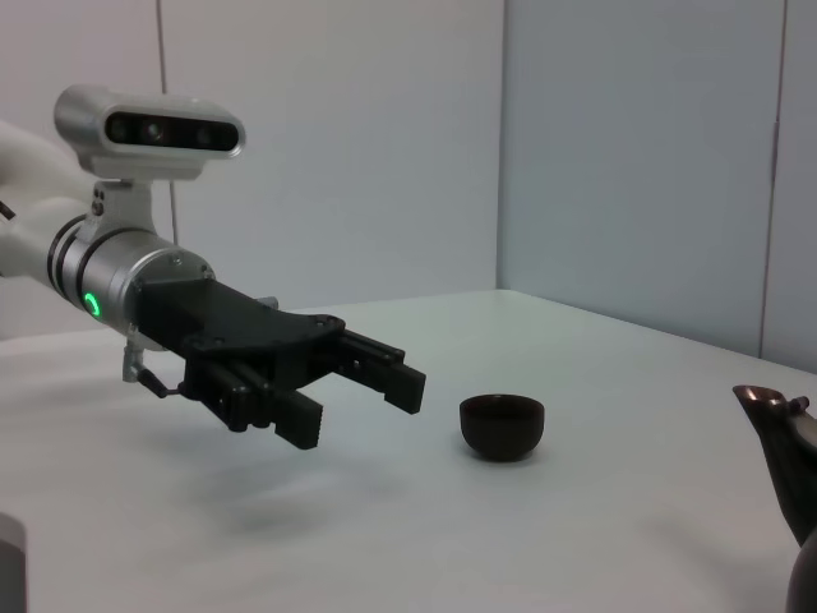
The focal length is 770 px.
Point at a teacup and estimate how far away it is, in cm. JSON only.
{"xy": [501, 425], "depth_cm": 44.6}
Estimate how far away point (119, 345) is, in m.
0.714
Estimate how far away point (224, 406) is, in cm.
33.6
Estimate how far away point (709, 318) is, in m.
0.733
